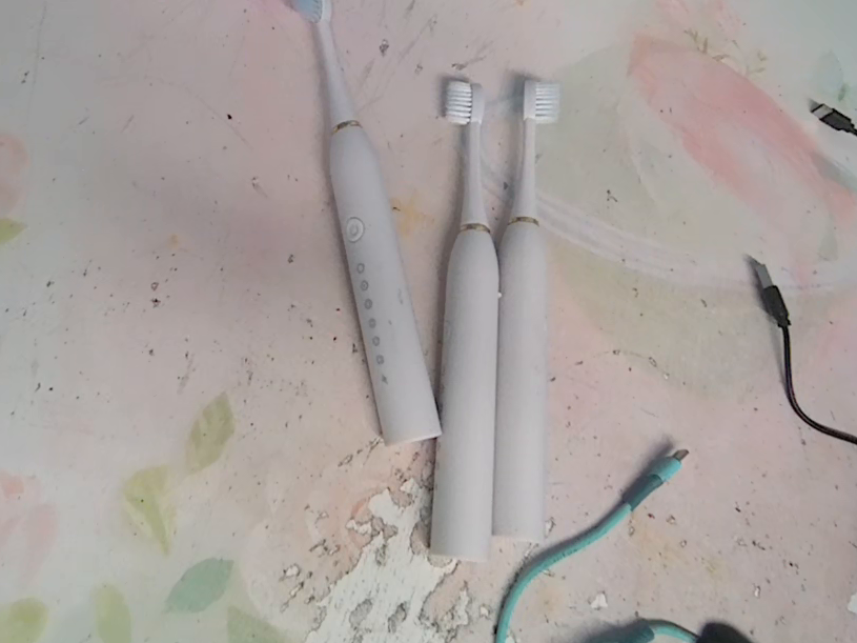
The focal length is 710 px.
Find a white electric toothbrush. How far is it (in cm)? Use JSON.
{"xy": [521, 316], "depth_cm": 32.2}
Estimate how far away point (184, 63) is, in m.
0.333
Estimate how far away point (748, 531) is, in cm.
34.3
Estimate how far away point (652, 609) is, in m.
0.320
